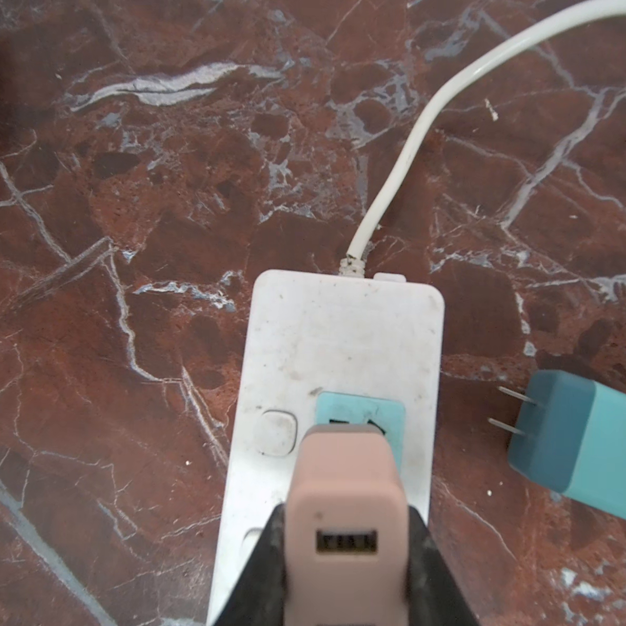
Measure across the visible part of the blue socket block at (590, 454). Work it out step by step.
True size ≈ 4.0 cm
Endpoints: (573, 499), (616, 391)
Size in the image = √((616 − 573)² + (499 − 391)²) = 116 px
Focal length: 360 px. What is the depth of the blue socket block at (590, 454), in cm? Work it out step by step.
Distance from the camera = focal length × true size / size in the image = 360 × 4.0 / 116 = 12.4 cm
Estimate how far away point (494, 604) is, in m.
0.150
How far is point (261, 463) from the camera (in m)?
0.133
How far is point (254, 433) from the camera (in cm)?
13.5
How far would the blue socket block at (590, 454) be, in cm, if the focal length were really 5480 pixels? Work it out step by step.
Distance from the camera = focal length × true size / size in the image = 5480 × 4.0 / 116 = 189.0 cm
